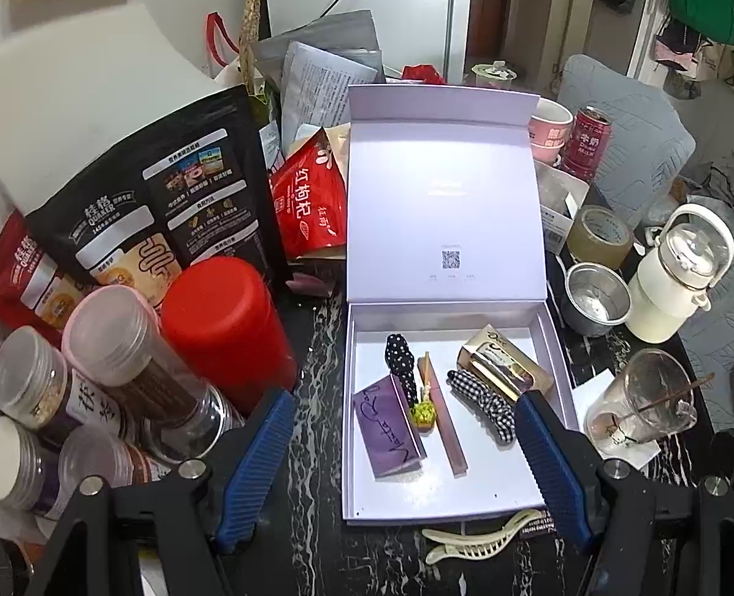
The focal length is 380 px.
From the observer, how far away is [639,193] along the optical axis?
0.52 meters

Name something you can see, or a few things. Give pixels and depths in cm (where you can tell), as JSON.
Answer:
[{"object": "stick", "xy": [684, 390], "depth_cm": 25.7}, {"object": "tape roll", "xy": [599, 237]}, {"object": "purple card", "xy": [389, 427], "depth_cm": 34.0}, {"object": "steel cup", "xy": [596, 298], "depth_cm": 43.9}, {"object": "gingham bow", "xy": [482, 400], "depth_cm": 35.5}, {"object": "pink strip", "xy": [444, 418], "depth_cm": 35.5}]

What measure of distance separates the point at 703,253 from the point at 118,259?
0.61m

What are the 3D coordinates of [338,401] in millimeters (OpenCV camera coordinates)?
(-32, 111, 393)

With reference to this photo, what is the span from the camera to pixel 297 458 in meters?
0.36

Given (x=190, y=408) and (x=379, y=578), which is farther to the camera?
(x=379, y=578)

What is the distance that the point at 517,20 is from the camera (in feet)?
8.42

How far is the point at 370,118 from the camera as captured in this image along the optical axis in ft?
1.36

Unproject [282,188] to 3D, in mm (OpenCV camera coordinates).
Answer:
(-106, -135, 448)

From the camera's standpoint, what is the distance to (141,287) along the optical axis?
31.4 centimetres

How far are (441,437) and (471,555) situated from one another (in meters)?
0.12

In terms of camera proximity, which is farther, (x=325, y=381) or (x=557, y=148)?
(x=557, y=148)

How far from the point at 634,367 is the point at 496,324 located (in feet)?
0.57

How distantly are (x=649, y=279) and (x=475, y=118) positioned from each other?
11.33 inches

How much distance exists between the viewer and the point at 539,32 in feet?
7.34

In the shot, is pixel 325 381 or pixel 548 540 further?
pixel 325 381

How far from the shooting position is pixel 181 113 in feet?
0.89

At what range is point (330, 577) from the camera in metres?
0.28
